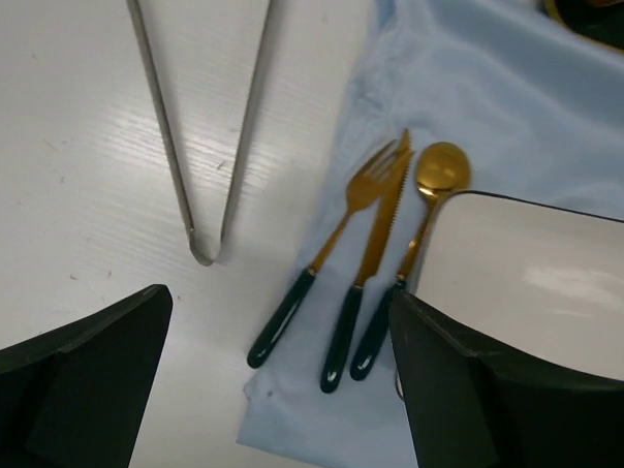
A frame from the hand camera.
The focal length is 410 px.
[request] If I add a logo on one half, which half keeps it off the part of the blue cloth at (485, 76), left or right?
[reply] Left
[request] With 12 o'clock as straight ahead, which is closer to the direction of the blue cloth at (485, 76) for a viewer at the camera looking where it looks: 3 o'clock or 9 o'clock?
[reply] 3 o'clock
